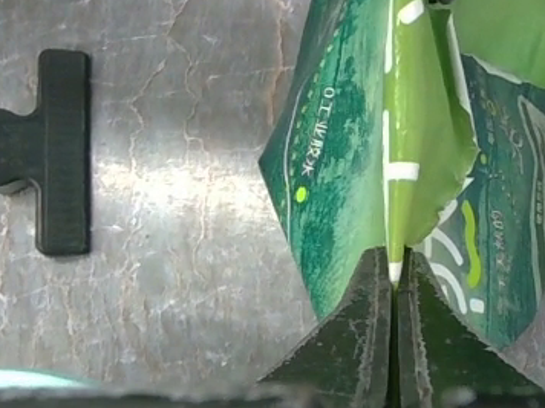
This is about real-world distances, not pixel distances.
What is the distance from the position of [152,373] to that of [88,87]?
142 mm

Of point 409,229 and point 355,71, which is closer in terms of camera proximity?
point 409,229

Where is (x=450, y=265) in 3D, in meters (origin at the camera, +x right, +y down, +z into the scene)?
(0.049, 0.017, 0.175)

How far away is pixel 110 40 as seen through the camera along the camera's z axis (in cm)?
35.0

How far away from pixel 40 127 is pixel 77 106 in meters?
0.019

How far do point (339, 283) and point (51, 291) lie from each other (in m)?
0.196

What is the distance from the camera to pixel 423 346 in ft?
0.295

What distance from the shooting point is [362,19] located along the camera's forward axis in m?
0.181

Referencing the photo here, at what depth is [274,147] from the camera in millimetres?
221

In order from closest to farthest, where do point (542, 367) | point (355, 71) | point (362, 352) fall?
1. point (362, 352)
2. point (355, 71)
3. point (542, 367)

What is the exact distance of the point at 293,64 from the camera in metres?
0.335

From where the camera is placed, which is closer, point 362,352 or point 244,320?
point 362,352

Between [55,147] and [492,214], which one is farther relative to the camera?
[55,147]

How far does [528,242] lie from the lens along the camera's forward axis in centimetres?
19.9

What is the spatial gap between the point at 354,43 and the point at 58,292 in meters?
0.203

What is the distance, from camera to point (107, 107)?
0.343 metres

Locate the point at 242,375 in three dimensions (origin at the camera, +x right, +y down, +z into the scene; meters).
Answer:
(-0.012, 0.076, 0.304)

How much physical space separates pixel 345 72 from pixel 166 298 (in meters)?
0.170

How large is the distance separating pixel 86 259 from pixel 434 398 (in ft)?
0.903

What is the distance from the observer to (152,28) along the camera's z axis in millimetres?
349

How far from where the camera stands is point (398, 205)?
0.117m

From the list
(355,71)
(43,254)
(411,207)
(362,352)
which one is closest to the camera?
(362,352)

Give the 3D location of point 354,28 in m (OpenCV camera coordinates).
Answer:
(0.023, -0.049, 0.183)
